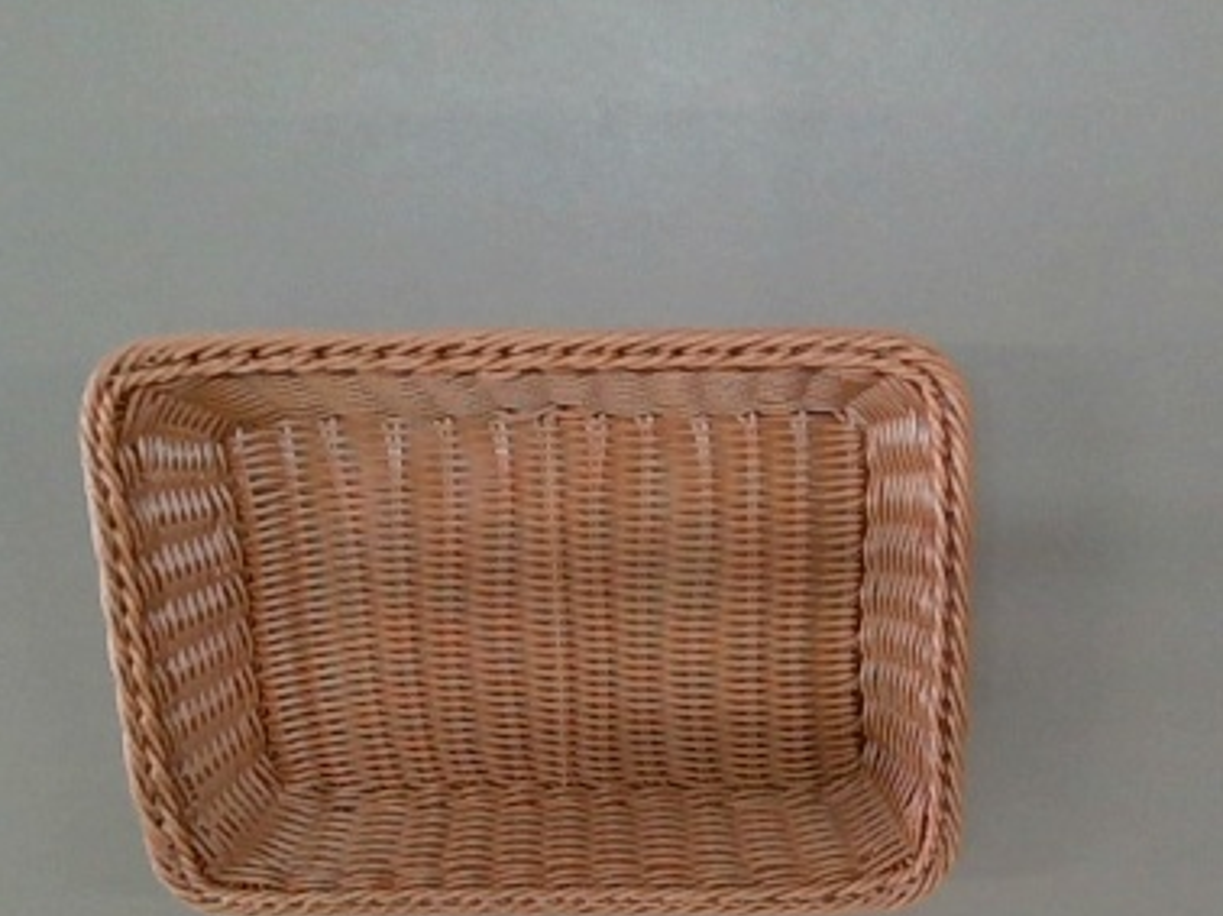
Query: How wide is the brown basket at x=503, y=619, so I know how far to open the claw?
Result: approx. 24.0 centimeters
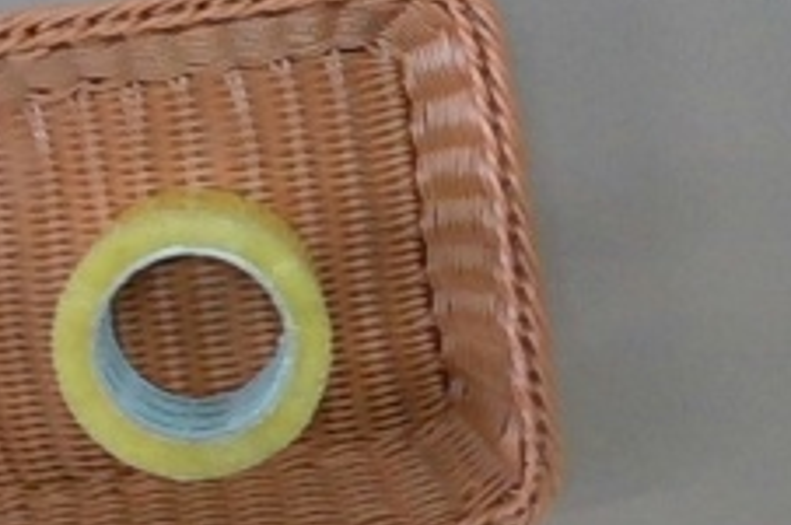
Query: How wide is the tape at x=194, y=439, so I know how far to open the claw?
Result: approx. 10.9 centimeters
